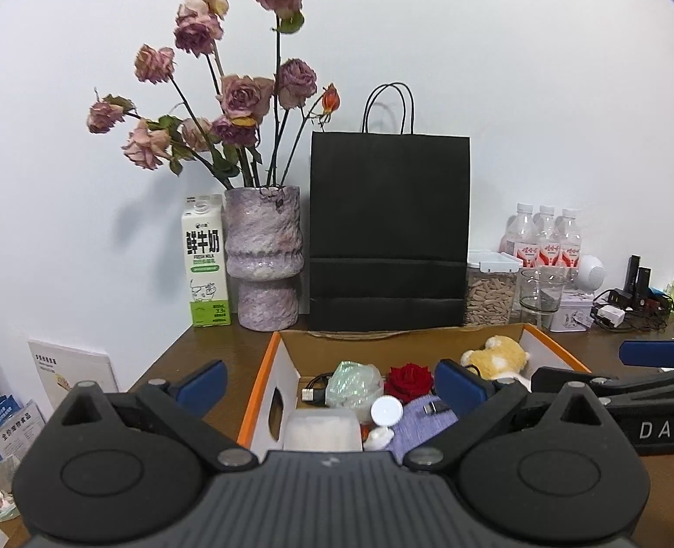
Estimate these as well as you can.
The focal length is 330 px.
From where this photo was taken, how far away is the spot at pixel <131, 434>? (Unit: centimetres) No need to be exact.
Close to 6 cm.

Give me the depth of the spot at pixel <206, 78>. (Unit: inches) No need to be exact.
It's about 21 in away.

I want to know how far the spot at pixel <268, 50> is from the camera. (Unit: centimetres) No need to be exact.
53 cm.

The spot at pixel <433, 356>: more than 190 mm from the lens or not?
yep

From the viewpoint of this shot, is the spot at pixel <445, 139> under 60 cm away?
yep

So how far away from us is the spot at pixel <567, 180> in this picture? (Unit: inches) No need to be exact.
It's 22 in away.

